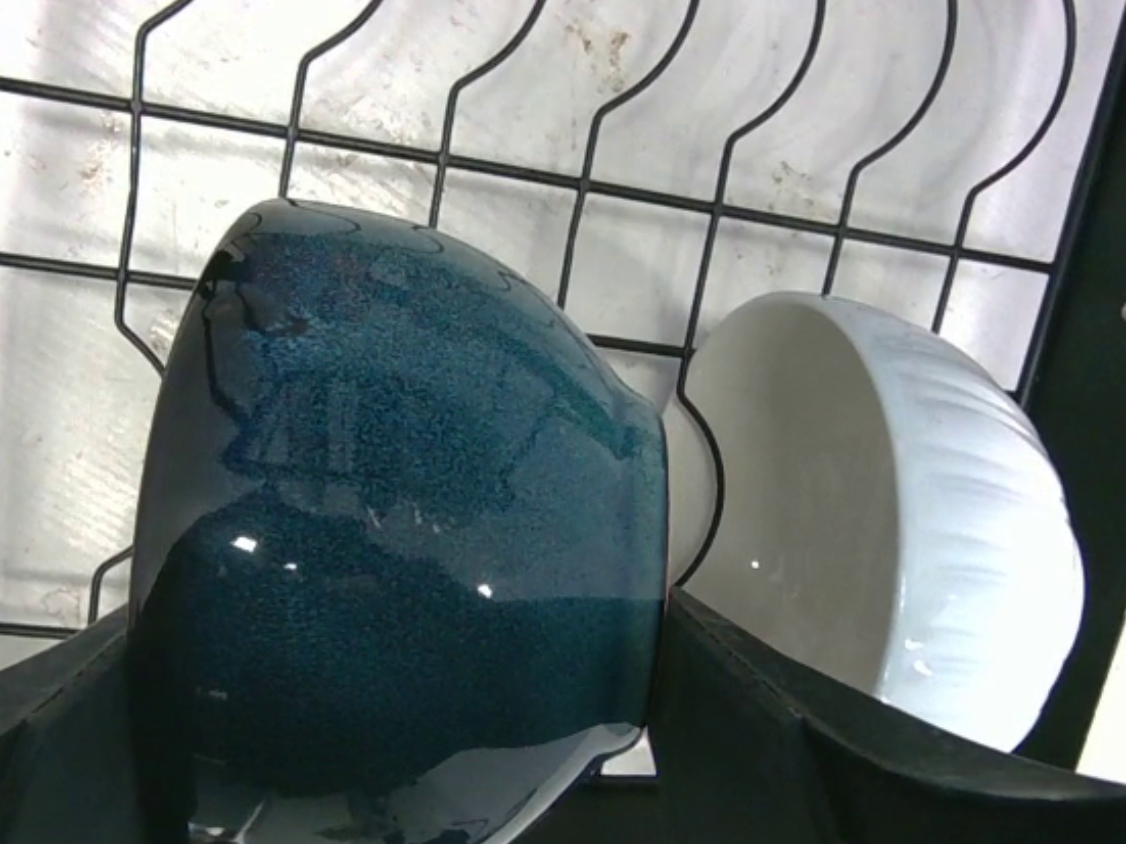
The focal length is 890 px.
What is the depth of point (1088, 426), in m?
0.230
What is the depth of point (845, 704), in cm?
9.1
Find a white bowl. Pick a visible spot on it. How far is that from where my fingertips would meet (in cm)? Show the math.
Where the fingertips would meet: at (419, 592), depth ~ 14.9 cm
White bowl: at (892, 565), depth ~ 14.1 cm
Forward = object depth - fingertip depth = 14.1 - 14.9 = -0.8 cm
Right of the fingertips ~ 7.6 cm
Down from the fingertips ~ -0.5 cm
Straight-line distance = sqrt(forward**2 + right**2 + down**2) = sqrt((-0.8)**2 + 7.6**2 + (-0.5)**2) = 7.7 cm
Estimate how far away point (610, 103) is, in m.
0.234
